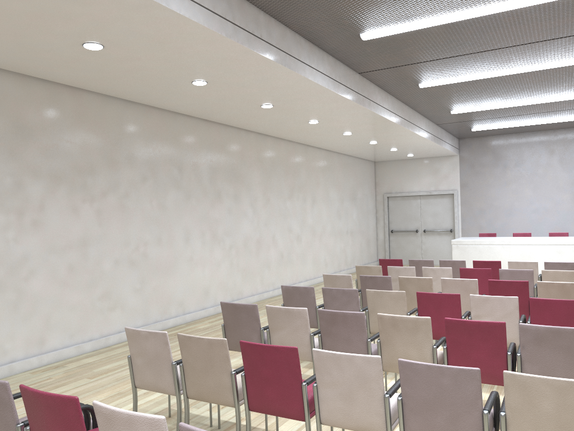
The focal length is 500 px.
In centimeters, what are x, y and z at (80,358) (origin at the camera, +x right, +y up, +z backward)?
(-262, -181, -632)

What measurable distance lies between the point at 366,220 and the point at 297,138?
5.61 m

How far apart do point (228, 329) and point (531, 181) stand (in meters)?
12.5

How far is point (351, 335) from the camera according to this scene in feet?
14.2

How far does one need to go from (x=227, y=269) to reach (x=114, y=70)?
4.58m

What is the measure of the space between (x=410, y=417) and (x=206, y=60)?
430 cm

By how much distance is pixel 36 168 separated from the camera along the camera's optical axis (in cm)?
608

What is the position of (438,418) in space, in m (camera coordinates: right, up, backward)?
(0.85, -1.13, -2.78)

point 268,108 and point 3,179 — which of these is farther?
point 268,108

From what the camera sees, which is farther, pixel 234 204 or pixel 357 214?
pixel 357 214

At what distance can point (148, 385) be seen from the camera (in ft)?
12.8

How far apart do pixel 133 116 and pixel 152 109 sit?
440 millimetres

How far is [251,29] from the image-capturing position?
528 centimetres

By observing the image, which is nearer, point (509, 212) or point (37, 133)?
point (37, 133)

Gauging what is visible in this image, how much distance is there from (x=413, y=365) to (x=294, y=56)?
4.39 m

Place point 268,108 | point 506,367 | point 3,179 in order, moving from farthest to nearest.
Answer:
point 268,108 > point 3,179 > point 506,367

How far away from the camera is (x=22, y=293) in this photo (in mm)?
5871

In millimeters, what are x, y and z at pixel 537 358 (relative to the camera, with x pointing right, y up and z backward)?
(1836, -1041, -3639)

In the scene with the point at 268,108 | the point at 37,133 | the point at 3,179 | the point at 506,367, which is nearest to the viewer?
the point at 506,367

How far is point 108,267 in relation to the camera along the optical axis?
22.9ft

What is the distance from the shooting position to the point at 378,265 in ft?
55.2

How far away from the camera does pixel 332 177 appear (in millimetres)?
13823

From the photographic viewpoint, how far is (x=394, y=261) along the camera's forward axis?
29.9 ft
